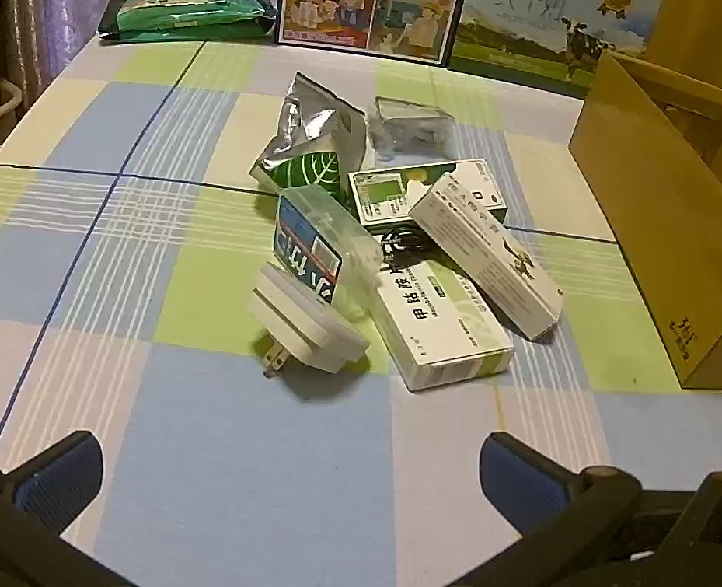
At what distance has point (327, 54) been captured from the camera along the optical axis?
68.4cm

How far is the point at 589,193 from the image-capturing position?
566mm

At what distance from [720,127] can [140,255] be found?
64.6 cm

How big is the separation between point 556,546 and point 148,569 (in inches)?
9.44

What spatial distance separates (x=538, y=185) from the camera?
55.7 centimetres

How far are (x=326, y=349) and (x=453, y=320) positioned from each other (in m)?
0.101

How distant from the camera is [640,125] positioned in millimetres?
452

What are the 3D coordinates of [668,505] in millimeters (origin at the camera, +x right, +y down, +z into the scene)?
(54, 36, 85)

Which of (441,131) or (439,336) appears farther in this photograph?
(441,131)

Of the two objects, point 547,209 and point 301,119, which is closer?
point 301,119

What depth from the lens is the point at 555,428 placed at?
355mm

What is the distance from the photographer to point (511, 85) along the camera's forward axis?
2.372 ft

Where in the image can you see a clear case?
[317,242]

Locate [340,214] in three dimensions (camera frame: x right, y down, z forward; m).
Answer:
(-0.013, -0.051, 0.375)

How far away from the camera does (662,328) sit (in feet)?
1.415

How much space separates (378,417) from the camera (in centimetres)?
33.7

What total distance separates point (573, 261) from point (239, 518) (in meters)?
0.351

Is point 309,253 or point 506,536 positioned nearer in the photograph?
point 506,536
